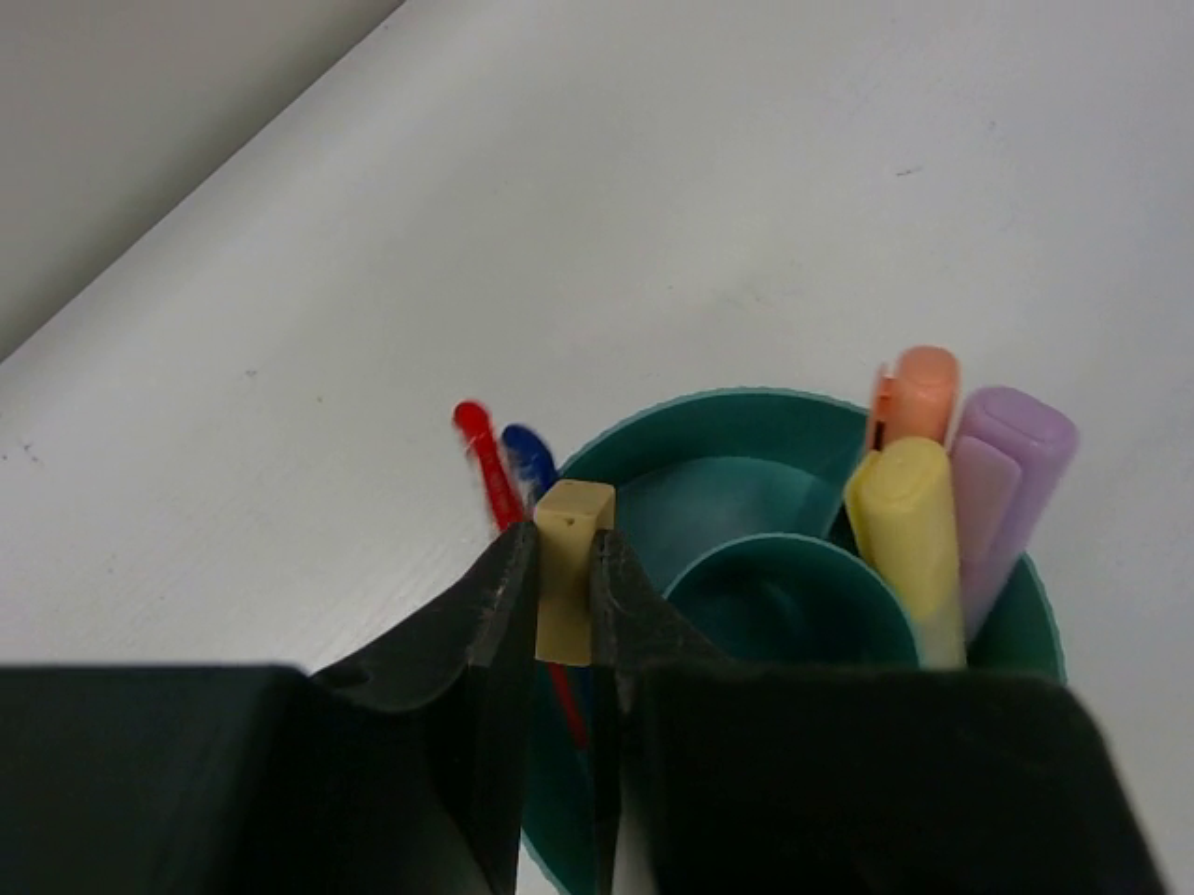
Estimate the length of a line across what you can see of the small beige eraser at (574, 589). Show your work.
Physical size ≈ 3.7 cm
Opposite edges: (574, 481), (574, 666)
Apparent size = 666 - 481 = 185 px
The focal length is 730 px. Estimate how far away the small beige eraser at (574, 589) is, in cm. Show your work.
Distance = focal length · physical size / apparent size = 730 · 3.7 / 185 = 14.6 cm
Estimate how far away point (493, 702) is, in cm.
8.2
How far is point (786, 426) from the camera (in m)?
0.222
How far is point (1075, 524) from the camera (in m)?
0.275
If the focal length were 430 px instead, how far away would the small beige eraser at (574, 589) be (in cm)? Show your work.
Distance = focal length · physical size / apparent size = 430 · 3.7 / 185 = 8.6 cm
